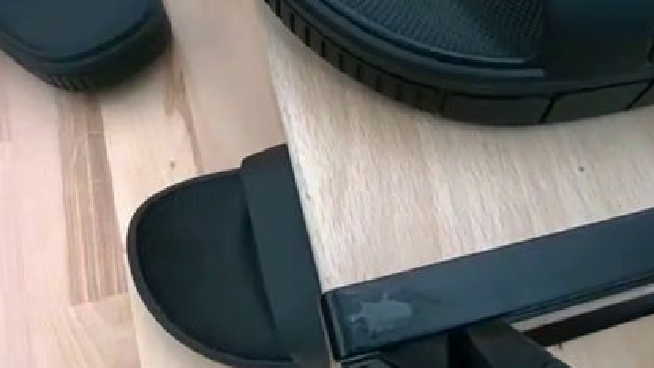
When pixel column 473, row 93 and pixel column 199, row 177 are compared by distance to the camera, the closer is pixel column 473, row 93.
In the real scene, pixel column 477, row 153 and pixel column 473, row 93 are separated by 0.6 inches, point to point.
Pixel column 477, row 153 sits 4.9 inches from the camera.
